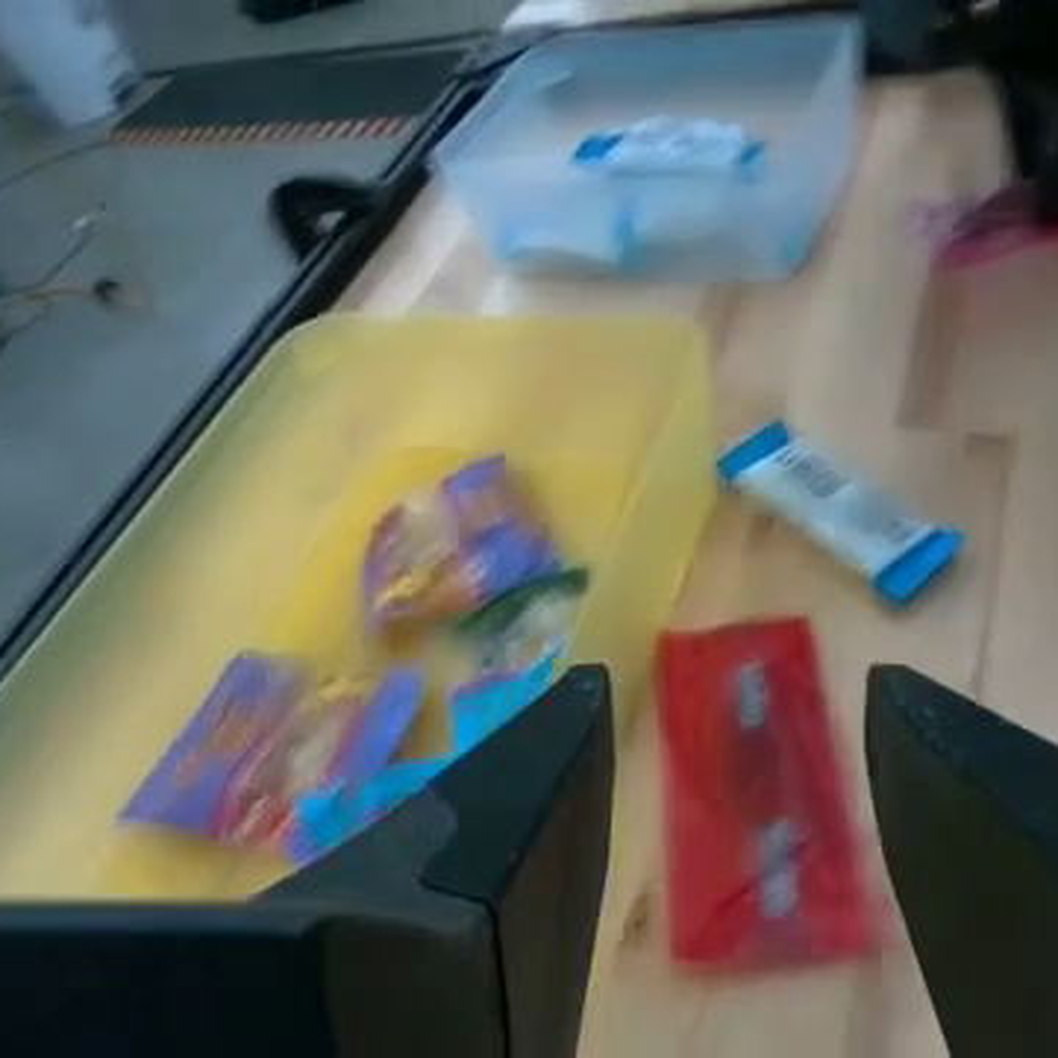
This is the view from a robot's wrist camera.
Input: To look directly at the blue-and-white bar, should a person facing the camera head-on turn left or right?
Output: left
Input: Using screen coordinates where y increases downward, is the dy needed to move a cursor from the blue-and-white bar to the red packet at <750, 794> negative or positive?
Output: positive
Input: Starting a slow downward pan at the top of the picture, which would a viewer see before the other: the red packet at <750, 794> or the blue-and-white bar?
Output: the blue-and-white bar
